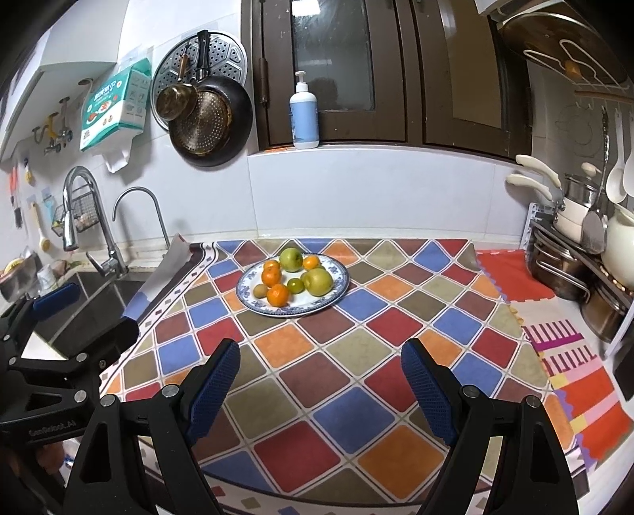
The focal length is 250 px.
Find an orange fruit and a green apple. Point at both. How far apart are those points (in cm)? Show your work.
Orange fruit: pixel (278, 296), depth ≈ 40.4 cm
Green apple: pixel (291, 260), depth ≈ 49.9 cm
Gap across the image ≈ 6.6 cm
Depth gap = 49.9 - 40.4 = 9.5 cm
Distance = √(gap across the image² + depth gap²) = √(6.6² + 9.5²) = 11.6 cm
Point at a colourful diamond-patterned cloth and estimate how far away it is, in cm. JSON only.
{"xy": [320, 417], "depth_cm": 24.4}
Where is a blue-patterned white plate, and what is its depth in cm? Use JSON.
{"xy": [302, 303], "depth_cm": 42.8}
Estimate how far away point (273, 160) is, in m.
0.504
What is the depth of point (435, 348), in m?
0.317
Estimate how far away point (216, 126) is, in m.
0.426
